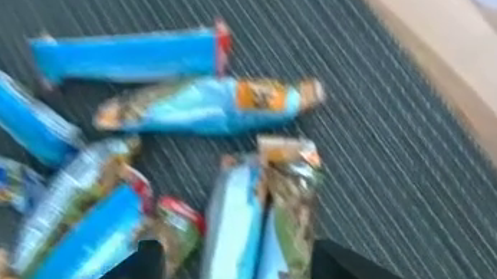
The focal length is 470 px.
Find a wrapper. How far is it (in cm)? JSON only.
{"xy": [214, 107], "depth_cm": 28.1}
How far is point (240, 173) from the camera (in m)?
0.272
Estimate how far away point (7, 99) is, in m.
0.310
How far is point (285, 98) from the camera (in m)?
0.269
